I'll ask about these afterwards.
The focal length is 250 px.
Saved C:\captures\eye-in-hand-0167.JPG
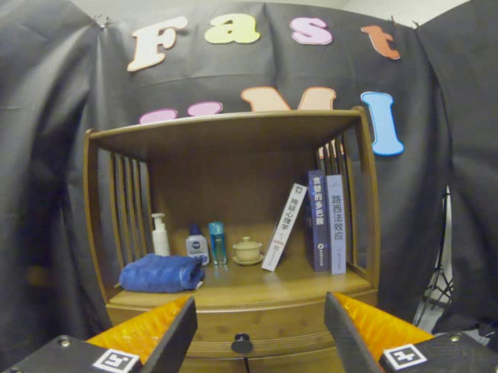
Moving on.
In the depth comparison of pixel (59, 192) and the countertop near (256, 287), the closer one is the countertop near (256, 287).
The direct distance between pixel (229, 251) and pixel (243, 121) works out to 46.4 cm.
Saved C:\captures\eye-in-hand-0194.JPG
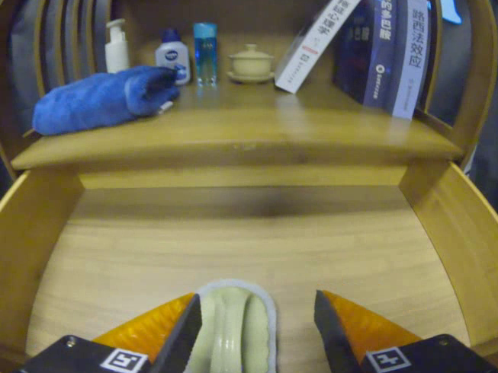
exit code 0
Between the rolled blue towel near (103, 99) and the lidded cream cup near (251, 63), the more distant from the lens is the lidded cream cup.
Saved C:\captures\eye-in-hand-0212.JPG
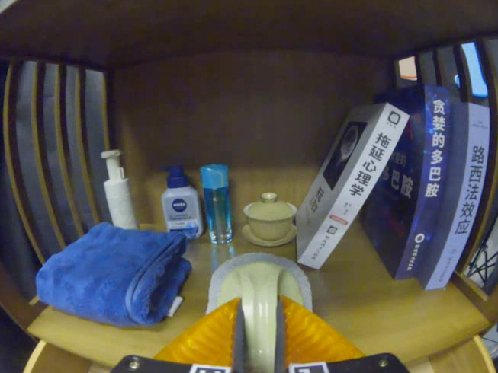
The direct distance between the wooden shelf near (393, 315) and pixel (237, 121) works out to 39.6 cm.
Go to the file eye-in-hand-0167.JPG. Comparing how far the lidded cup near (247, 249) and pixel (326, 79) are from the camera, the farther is pixel (326, 79).
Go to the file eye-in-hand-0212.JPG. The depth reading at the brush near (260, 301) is 12.0 cm.
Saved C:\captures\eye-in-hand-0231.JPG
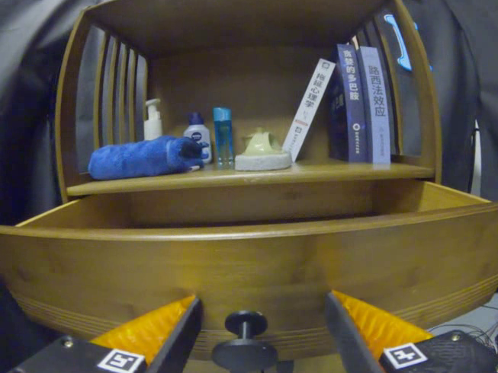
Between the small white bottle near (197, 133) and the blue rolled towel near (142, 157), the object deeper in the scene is the small white bottle.
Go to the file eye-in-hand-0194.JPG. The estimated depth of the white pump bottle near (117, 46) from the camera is 32.3 cm.
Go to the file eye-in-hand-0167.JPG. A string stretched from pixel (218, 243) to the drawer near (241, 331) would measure 31.8 cm.
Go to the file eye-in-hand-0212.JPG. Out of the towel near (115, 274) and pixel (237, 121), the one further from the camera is pixel (237, 121).
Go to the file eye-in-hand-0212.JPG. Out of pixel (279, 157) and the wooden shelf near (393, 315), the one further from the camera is pixel (279, 157).
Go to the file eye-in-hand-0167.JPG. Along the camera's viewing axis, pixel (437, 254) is 89.3 cm out.
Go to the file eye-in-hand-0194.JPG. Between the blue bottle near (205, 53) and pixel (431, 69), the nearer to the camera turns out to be pixel (431, 69).
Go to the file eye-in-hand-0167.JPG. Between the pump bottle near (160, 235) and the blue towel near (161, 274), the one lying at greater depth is the pump bottle.
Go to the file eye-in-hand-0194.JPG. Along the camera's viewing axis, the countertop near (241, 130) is 22.6 cm out.
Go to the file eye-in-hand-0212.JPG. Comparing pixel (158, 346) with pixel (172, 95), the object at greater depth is pixel (172, 95).
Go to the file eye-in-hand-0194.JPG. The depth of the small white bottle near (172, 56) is 37.3 cm.
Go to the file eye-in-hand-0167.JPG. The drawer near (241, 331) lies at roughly 37.8 cm from the camera.
